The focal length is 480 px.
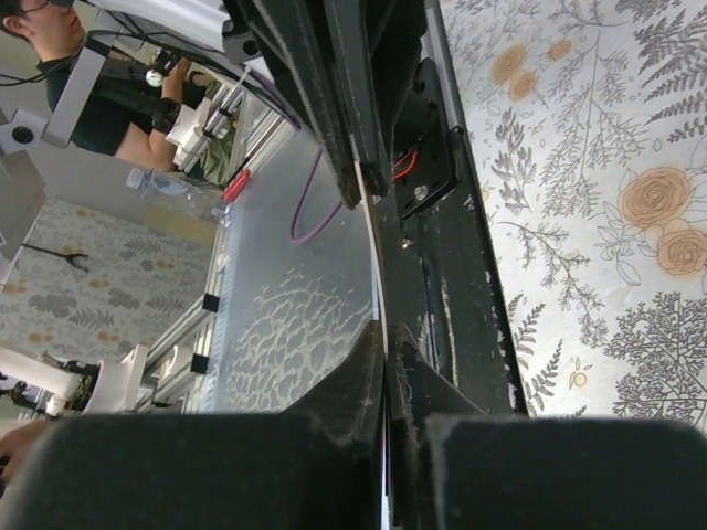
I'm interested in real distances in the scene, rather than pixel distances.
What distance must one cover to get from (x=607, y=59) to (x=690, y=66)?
67 mm

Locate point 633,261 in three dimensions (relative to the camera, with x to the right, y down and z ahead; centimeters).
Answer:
(16.4, -0.2, 26.6)

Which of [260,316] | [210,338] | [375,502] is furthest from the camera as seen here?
[210,338]

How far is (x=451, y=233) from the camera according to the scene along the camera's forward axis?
403mm

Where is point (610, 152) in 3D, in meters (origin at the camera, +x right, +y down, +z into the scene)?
(0.171, -0.075, 0.305)

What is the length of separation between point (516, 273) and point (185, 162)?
1.295 metres

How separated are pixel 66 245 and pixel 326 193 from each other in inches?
78.73

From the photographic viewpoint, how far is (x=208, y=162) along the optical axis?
142.5 centimetres

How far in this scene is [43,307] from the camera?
2.010 meters

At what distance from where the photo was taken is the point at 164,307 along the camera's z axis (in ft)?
7.446

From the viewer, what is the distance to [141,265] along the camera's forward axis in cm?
233.2

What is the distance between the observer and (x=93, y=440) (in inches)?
1.32

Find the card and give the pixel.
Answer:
(369,232)

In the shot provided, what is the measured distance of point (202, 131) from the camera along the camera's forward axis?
54.25 inches

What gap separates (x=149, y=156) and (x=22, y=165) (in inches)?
28.37

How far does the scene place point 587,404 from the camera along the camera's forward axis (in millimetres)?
258

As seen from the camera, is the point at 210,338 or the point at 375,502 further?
the point at 210,338

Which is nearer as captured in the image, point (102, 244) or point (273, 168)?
point (273, 168)
